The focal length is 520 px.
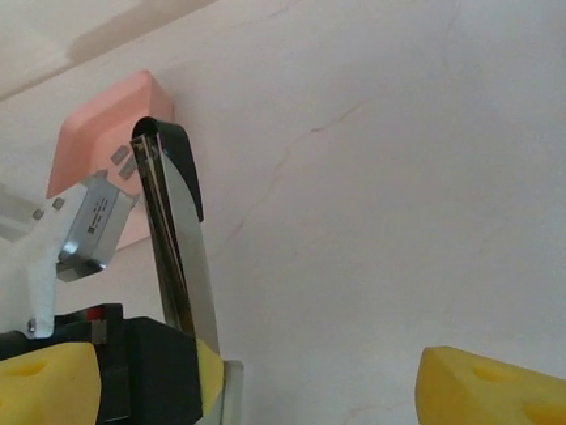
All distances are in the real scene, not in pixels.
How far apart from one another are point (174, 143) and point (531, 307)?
21.0 cm

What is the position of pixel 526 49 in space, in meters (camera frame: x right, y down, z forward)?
(0.162, -0.109, 0.346)

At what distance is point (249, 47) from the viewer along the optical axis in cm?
50.6

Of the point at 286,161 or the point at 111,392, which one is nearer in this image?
the point at 111,392

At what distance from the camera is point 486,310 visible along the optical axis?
0.940 feet

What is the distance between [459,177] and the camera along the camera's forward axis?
0.330 meters

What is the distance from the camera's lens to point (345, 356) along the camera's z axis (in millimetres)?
315

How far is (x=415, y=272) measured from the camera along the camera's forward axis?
0.316 metres

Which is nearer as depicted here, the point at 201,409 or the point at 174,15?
the point at 201,409

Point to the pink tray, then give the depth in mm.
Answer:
(97,134), 562 mm

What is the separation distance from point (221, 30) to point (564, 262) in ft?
1.343

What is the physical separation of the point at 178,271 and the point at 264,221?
134mm

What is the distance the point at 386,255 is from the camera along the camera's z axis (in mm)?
330

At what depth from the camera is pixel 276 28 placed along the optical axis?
0.498 m

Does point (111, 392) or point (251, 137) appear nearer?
point (111, 392)

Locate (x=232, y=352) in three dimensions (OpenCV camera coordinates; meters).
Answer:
(-0.035, 0.096, 0.356)

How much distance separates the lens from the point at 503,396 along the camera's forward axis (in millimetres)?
74

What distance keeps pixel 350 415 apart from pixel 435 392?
22.5cm
